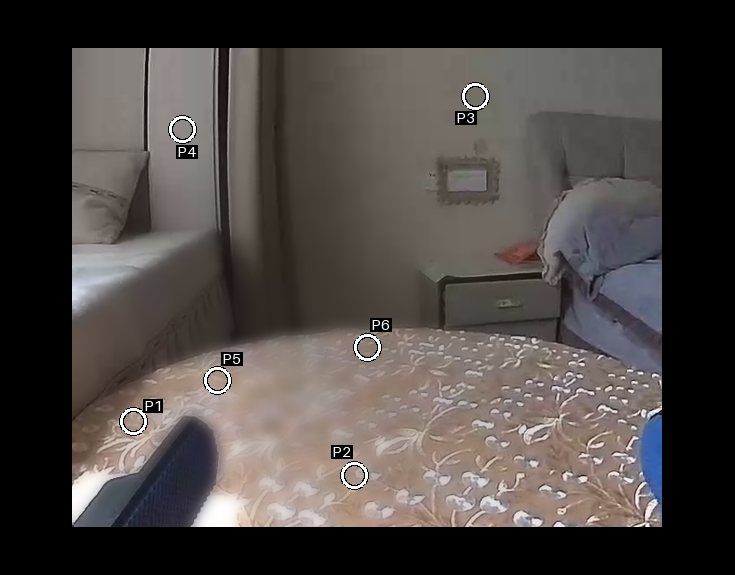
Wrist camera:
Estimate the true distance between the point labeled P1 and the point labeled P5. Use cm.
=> Approximately 15.1 centimetres.
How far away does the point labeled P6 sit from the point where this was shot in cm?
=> Approximately 82.4 centimetres.
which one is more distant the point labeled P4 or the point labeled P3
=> The point labeled P3.
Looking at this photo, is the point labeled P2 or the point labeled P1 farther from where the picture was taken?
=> The point labeled P1.
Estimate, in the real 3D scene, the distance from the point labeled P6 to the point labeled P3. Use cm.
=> Approximately 159.0 centimetres.
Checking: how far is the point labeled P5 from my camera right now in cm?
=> Approximately 70.0 centimetres.
